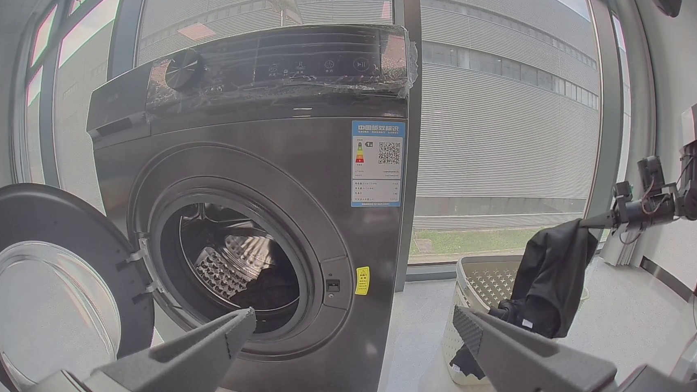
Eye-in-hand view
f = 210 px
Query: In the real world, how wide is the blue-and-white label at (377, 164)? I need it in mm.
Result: ~64 millimetres
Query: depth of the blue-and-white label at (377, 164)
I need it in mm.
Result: ~264 millimetres
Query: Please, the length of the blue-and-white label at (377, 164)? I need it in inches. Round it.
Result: ~4 inches
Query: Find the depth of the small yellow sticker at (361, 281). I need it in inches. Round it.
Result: ~13 inches
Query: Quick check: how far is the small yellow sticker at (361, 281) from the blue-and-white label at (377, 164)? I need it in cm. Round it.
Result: ~18 centimetres
